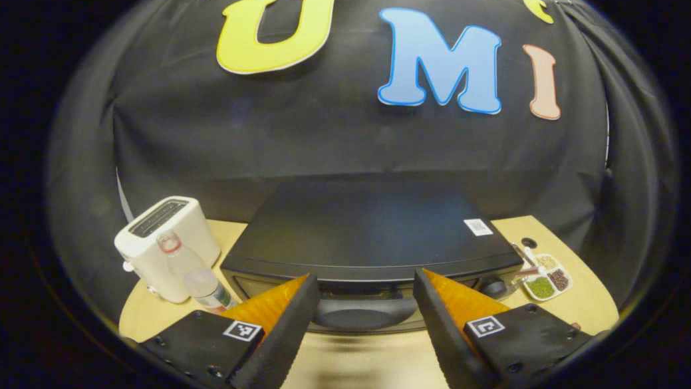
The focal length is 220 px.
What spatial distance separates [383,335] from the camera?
0.268 meters

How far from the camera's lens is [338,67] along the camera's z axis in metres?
0.400

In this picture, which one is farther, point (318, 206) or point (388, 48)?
point (388, 48)

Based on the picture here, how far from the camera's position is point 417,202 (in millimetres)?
317

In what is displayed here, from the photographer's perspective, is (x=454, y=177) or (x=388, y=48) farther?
(x=454, y=177)

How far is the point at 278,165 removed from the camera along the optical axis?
1.662ft

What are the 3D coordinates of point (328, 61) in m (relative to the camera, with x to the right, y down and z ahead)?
(-0.045, -0.339, 0.393)

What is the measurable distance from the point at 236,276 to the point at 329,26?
561 millimetres

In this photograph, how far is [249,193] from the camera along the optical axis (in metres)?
0.553

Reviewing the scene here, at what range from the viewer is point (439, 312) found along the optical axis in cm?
8.4

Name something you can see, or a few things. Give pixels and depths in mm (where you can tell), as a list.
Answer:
- wooden table [360, 376]
- clear bottle [197, 273]
- white toaster [191, 226]: 363 mm
- door handle [363, 313]: 143 mm

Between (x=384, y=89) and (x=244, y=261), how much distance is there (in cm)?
46.2

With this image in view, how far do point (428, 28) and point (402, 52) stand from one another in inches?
4.84

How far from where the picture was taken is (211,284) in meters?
0.231

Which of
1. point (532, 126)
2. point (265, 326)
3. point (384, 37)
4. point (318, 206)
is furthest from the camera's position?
point (532, 126)

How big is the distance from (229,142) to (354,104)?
333 millimetres

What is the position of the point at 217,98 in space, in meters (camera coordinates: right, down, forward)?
(-0.333, -0.267, 0.417)

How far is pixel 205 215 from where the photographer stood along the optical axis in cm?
60.9
